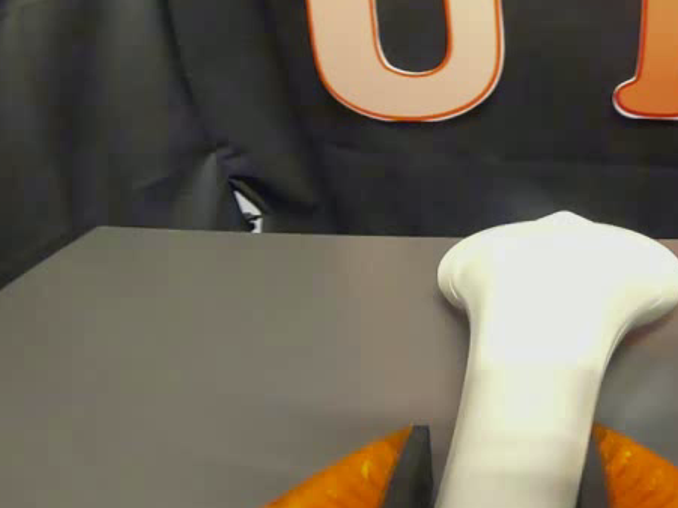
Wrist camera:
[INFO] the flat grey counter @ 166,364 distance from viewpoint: 25.1 centimetres
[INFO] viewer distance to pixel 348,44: 70.2 centimetres
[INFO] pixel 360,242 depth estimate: 35.2 centimetres
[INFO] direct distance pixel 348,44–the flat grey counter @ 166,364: 63.2 centimetres
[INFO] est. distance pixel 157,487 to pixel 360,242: 23.6 centimetres
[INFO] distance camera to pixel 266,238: 38.8 centimetres
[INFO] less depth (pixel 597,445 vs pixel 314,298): pixel 597,445
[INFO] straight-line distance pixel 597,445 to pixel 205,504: 14.4 centimetres
